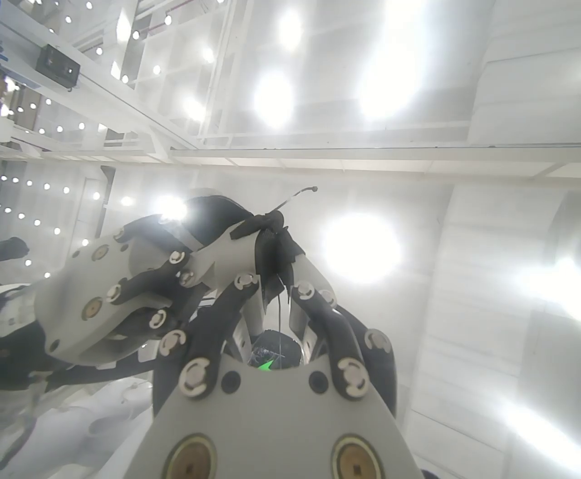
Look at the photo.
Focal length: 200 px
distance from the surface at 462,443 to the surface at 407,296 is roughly 1792 mm
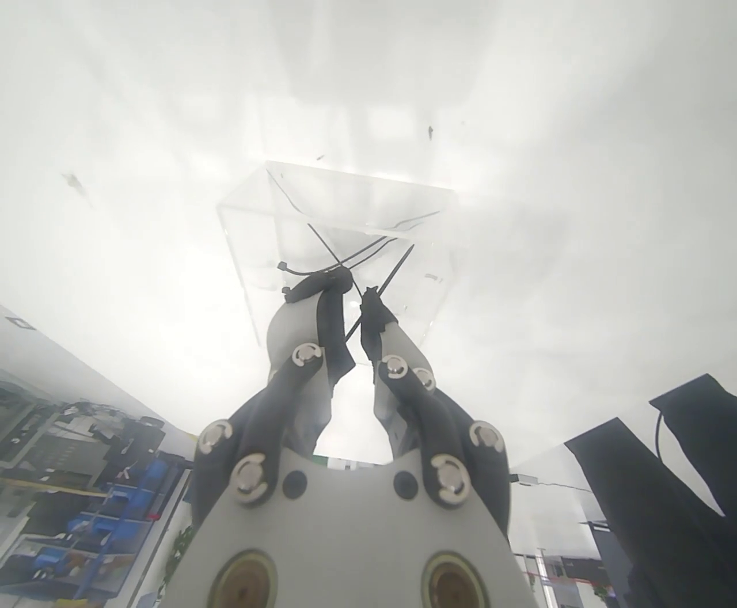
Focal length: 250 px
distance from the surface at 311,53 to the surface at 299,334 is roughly 102 mm
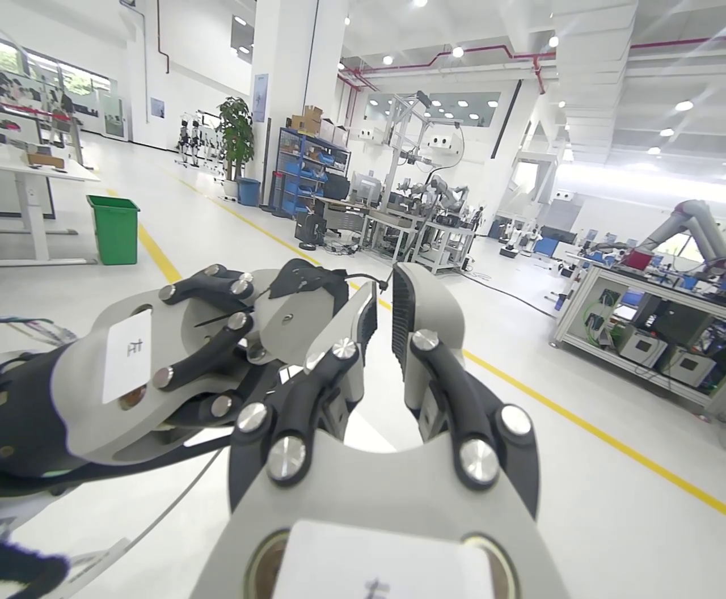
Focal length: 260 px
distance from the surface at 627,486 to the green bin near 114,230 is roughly 3568 mm
